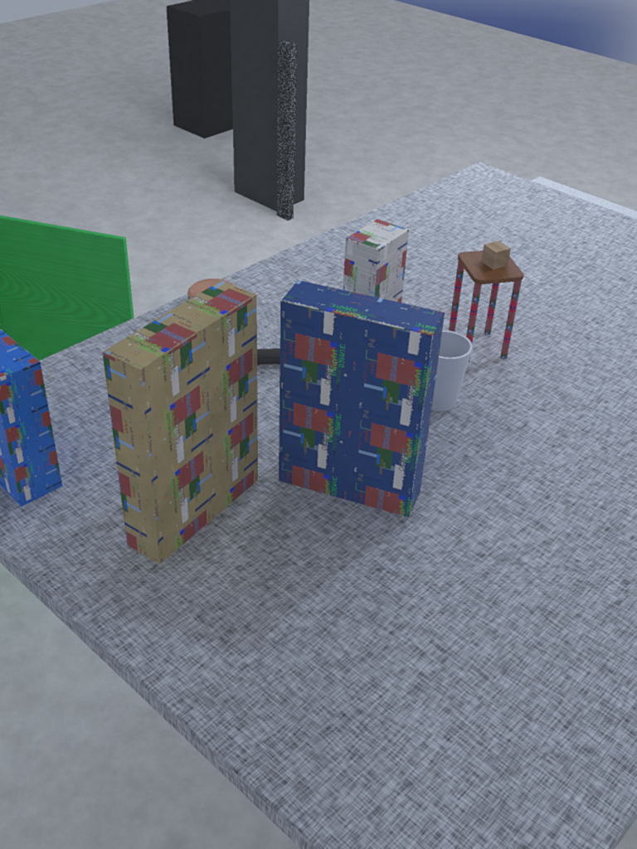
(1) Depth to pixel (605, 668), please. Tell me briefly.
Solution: Roughly 1.05 meters from the viewpoint.
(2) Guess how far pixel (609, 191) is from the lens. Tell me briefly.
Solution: Estimated at 3.99 meters.
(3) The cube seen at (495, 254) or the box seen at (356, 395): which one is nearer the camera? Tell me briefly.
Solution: That would be the box.
